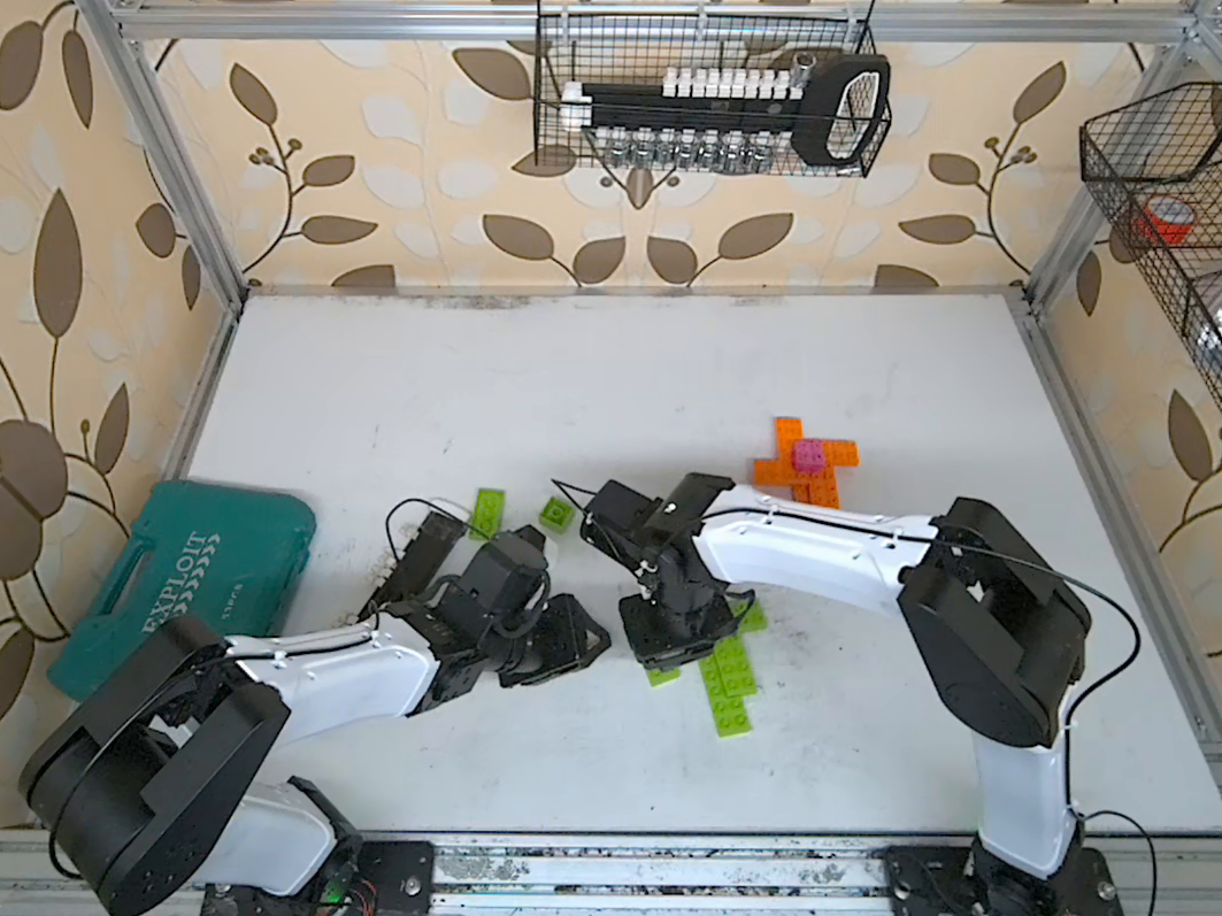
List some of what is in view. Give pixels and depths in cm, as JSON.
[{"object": "aluminium front rail", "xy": [82, 891], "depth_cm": 76.4}]
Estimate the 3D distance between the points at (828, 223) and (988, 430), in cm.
34.5
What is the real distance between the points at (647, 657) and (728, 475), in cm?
21.8
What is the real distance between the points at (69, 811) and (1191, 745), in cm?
96.2
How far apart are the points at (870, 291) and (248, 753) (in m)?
1.063
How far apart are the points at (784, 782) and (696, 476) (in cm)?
35.2
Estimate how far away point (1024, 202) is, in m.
1.139
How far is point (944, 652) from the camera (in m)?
0.496
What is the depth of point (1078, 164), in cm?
89.2
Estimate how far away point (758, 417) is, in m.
1.089
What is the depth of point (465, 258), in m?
1.221
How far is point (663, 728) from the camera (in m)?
0.851
